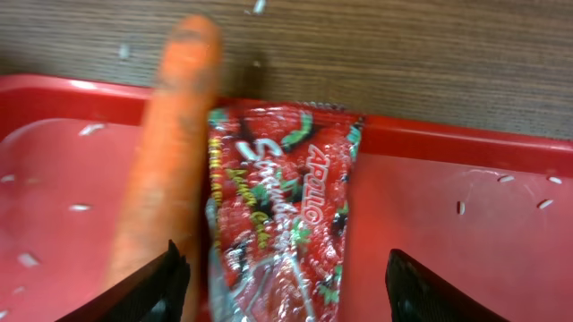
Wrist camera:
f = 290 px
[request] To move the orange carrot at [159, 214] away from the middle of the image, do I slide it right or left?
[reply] left
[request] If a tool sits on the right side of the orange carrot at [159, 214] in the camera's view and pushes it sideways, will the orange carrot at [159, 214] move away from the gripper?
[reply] yes
